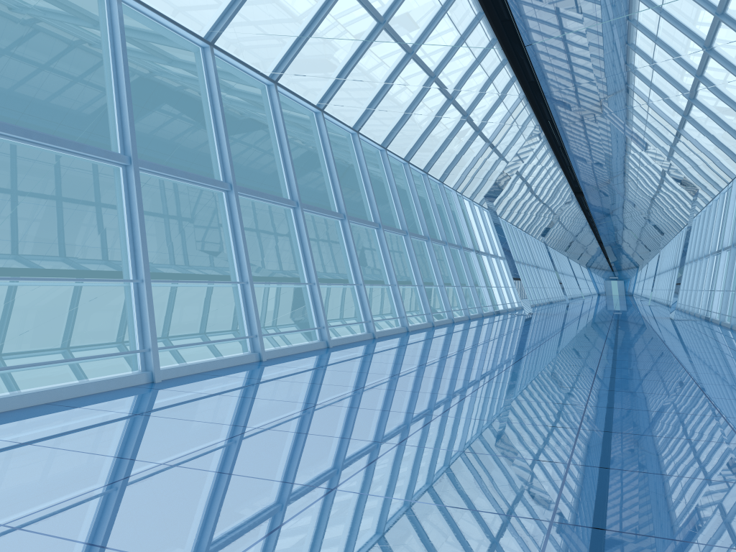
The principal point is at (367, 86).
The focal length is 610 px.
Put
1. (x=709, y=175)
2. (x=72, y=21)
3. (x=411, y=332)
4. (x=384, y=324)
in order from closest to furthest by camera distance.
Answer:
(x=411, y=332) < (x=709, y=175) < (x=384, y=324) < (x=72, y=21)

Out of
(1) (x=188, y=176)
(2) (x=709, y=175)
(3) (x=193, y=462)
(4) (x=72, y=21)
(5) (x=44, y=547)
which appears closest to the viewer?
(5) (x=44, y=547)

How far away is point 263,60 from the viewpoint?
9.85 m

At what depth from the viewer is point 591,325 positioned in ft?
53.7

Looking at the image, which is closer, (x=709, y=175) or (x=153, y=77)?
(x=709, y=175)

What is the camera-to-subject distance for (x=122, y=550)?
222 centimetres

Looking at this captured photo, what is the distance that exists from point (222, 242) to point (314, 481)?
39448mm

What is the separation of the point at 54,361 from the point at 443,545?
399 cm

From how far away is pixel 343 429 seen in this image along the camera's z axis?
13.5 ft

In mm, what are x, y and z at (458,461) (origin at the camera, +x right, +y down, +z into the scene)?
(512, 2109, 3425)

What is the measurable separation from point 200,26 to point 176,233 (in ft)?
126

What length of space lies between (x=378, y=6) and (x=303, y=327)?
98.6ft

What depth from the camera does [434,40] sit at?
23.7 feet

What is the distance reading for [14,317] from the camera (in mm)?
47277

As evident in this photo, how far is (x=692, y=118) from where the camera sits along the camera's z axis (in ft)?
37.8

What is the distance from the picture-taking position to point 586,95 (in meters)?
9.06

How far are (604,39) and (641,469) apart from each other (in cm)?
483

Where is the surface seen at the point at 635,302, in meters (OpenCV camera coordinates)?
(19.40, 15.74, 44.21)

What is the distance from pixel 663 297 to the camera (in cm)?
3690

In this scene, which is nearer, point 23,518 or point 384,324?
point 23,518

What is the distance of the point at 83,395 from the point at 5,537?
317 centimetres

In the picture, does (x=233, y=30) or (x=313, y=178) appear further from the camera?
(x=313, y=178)

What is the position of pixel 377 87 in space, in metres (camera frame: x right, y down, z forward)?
(0.16, 0.02, 10.05)
